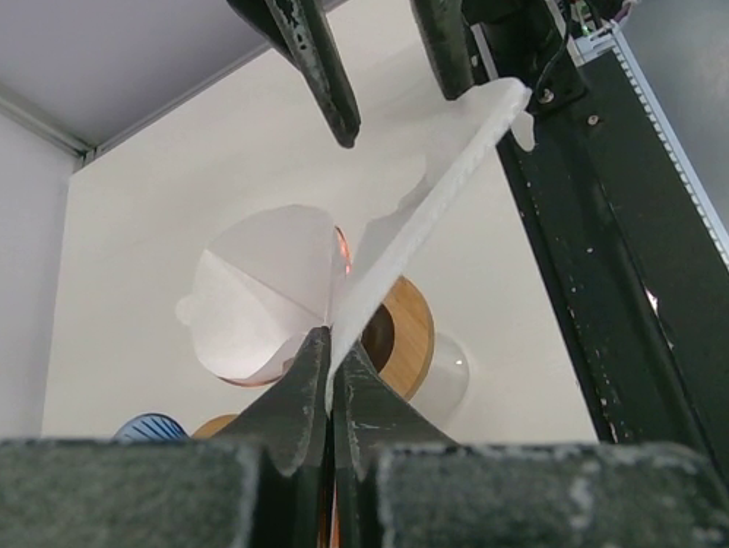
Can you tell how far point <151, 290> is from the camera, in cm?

Roughly 77.4 centimeters

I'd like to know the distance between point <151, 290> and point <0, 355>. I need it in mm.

Roughly 244 millimeters

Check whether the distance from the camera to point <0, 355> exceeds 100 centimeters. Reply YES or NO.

NO

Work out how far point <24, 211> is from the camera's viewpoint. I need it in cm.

Roughly 90.3 centimeters

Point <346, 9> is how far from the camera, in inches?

Roughly 30.8 inches

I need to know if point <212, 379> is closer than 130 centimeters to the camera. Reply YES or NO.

YES

